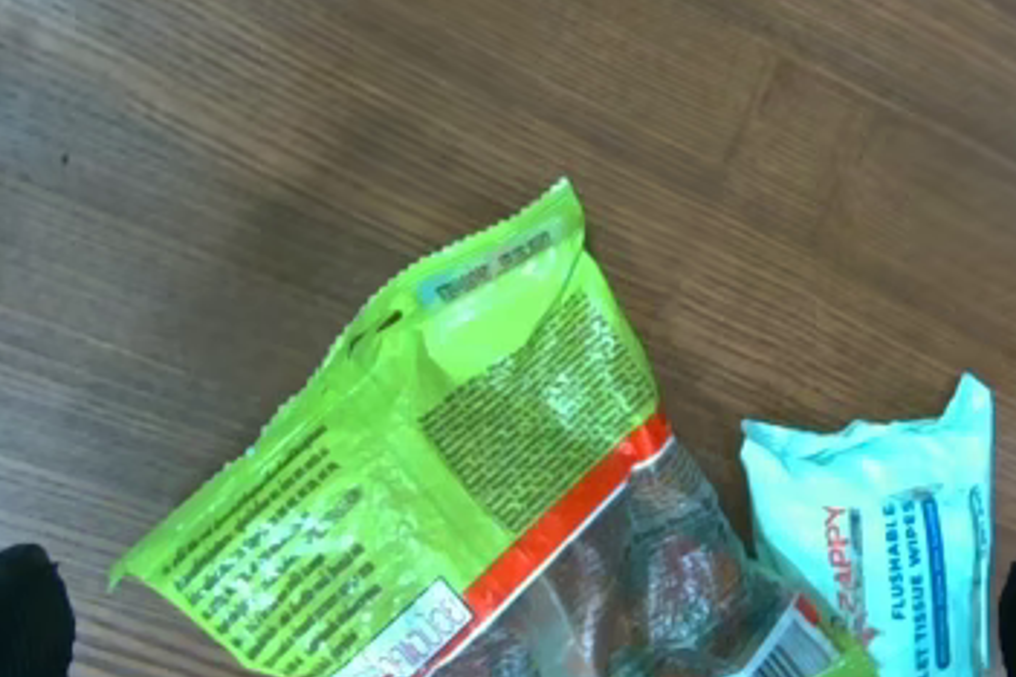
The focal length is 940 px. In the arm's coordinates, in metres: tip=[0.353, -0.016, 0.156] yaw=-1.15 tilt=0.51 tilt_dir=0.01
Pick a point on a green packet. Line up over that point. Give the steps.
Green packet: at (458, 554)
Spot straight below the gripper: (412, 406)
Gap right in the picture: about 0.010 m
Gap up in the picture: about -0.034 m
Picture right, in the arm's axes = (cos(yaw), sin(yaw)) = (cos(-1.15), sin(-1.15)) = (0.408, -0.913)
Picture up, in the arm's axes = (-sin(yaw), cos(yaw)) = (0.913, 0.408)
Move = gap right * picture right + gap up * picture up = 0.010 * (0.408, -0.913) + (-0.034) * (0.913, 0.408) = (-0.027, -0.023) m
Target = tip + move = (0.353, -0.016) + (-0.027, -0.023) = (0.326, -0.039) m
Distance to move = sqrt((-0.027)^2 + (-0.023)^2) = 0.035 m
Lined up before moving (within 0.02 m)? 0.035 >= 0.02, so no
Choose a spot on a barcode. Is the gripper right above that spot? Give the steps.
Barcode: at (800, 655)
Spot straight below the gripper: (412, 406)
Gap right in the picture: about 0.106 m
Gap up in the picture: about -0.070 m
Picture right, in the arm's axes = (cos(yaw), sin(yaw)) = (cos(-1.15), sin(-1.15)) = (0.408, -0.913)
Picture up, in the arm's axes = (-sin(yaw), cos(yaw)) = (0.913, 0.408)
Move = gap right * picture right + gap up * picture up = 0.106 * (0.408, -0.913) + (-0.070) * (0.913, 0.408) = (-0.021, -0.125) m
Target = tip + move = (0.353, -0.016) + (-0.021, -0.125) = (0.332, -0.141) m
Distance to move = sqrt((-0.021)^2 + (-0.125)^2) = 0.127 m
Lined up (within 0.02 m)? 0.127 >= 0.02, so no
